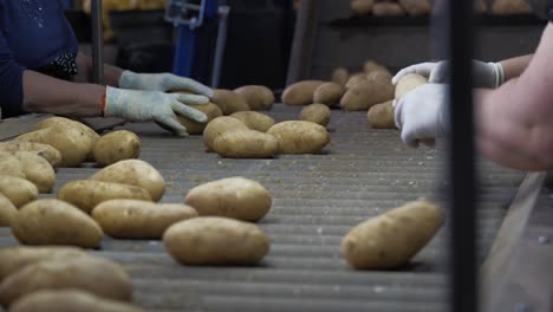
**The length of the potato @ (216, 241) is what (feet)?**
0.4

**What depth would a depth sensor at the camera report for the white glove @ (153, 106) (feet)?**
9.2

